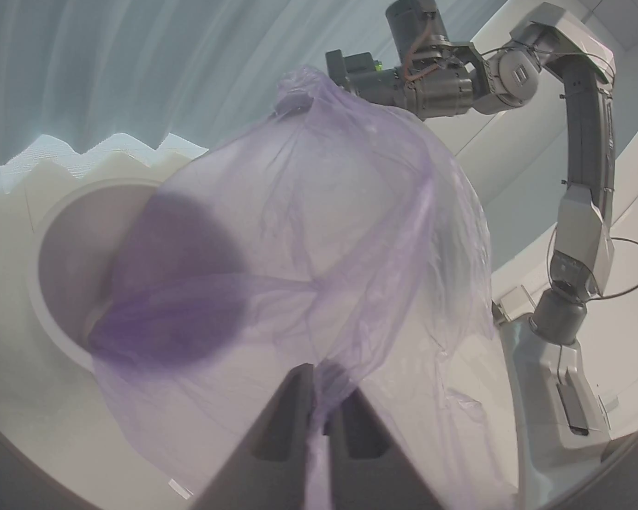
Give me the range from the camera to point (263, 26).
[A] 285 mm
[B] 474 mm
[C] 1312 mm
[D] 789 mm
[B]
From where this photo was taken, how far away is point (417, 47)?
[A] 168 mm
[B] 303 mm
[A]
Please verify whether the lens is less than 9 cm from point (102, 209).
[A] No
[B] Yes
[A]
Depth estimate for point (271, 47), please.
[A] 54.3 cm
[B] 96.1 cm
[A]
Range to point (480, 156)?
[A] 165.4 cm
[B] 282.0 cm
[A]
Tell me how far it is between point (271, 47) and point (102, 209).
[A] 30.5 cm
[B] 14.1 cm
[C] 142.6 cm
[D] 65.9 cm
[D]
